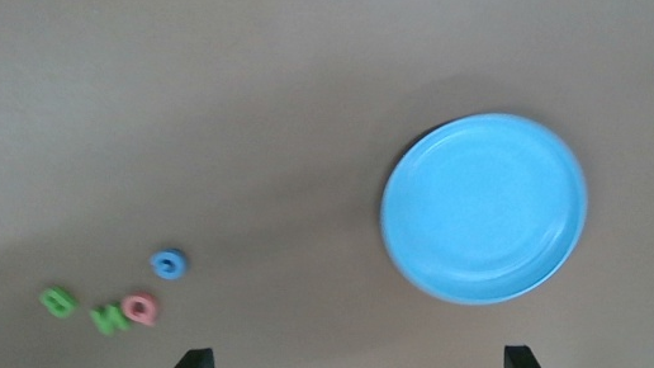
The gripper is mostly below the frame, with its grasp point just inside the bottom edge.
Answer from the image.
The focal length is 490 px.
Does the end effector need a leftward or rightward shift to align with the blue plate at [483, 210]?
right
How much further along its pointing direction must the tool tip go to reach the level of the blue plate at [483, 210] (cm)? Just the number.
33.5
